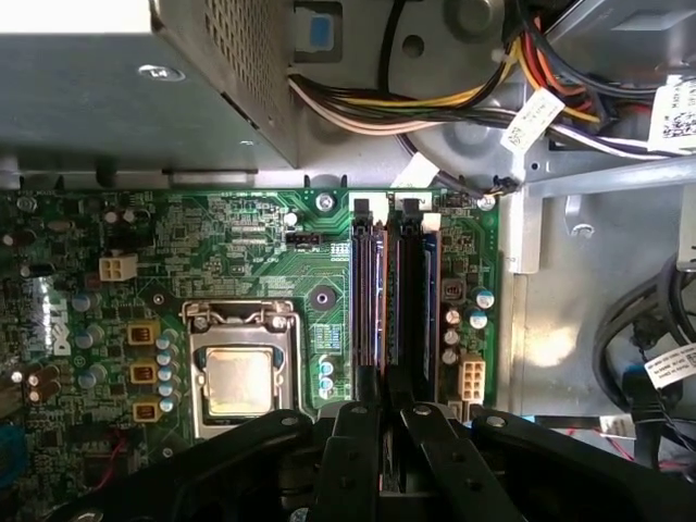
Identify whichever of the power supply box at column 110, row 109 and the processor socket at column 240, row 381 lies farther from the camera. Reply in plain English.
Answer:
For the power supply box at column 110, row 109 versus the processor socket at column 240, row 381, the deeper object is the processor socket.
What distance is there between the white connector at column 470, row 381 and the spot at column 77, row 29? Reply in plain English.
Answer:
The real-world distance between the white connector at column 470, row 381 and the spot at column 77, row 29 is approximately 184 mm.
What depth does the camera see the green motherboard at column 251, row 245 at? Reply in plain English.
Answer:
The estimated depth of the green motherboard at column 251, row 245 from the camera is 194 mm.
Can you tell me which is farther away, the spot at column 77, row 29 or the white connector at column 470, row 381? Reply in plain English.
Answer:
For the spot at column 77, row 29 versus the white connector at column 470, row 381, the deeper object is the white connector at column 470, row 381.
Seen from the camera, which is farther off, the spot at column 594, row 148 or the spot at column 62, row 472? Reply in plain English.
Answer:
Between the spot at column 62, row 472 and the spot at column 594, row 148, the one that lies farther from the camera is the spot at column 62, row 472.
